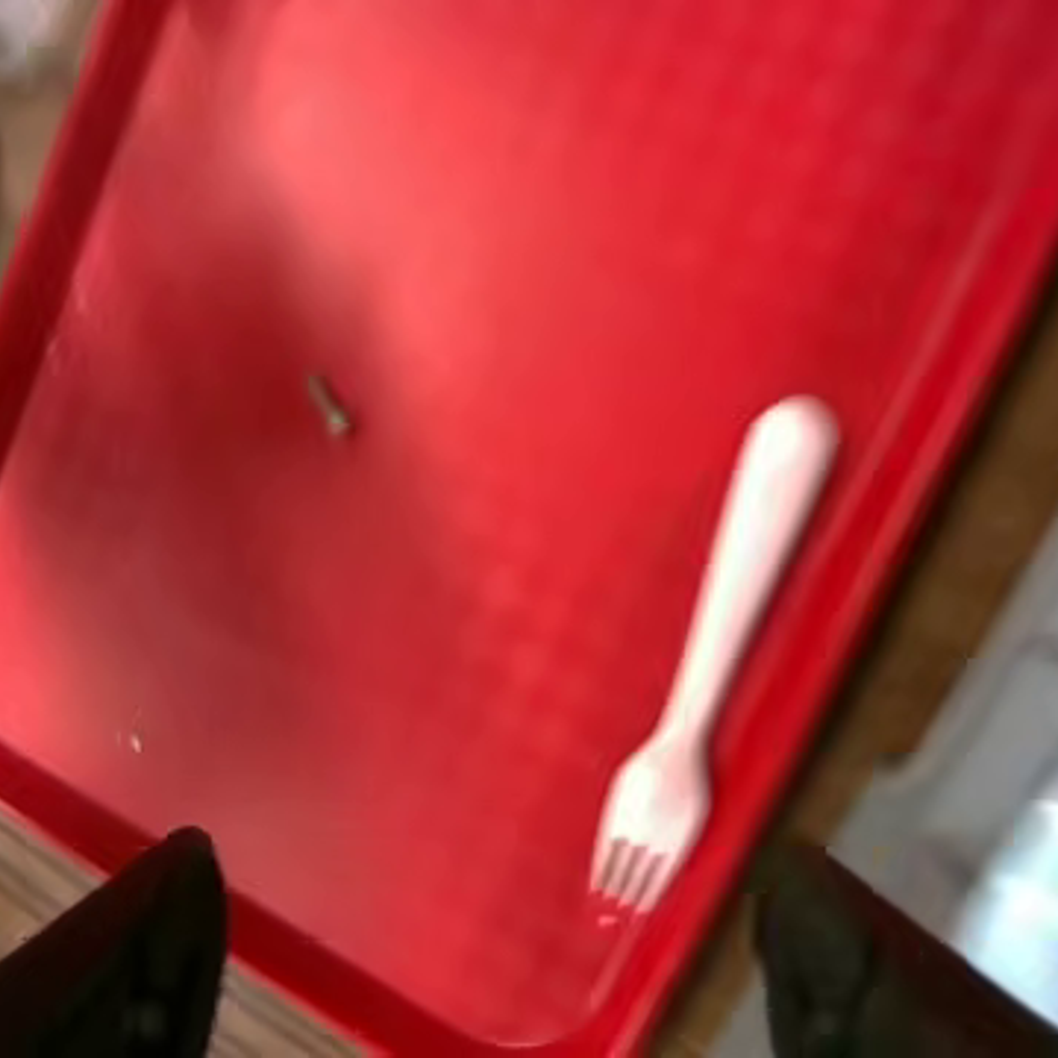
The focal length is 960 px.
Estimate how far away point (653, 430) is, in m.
0.285
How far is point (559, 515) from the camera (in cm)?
29.3
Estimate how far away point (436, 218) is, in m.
0.303
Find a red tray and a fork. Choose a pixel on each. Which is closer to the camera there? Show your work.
Red tray: at (295, 706), depth ~ 31.9 cm
Fork: at (718, 662), depth ~ 27.5 cm
Compare the depths: 27.5 < 31.9
Closer to the camera: fork
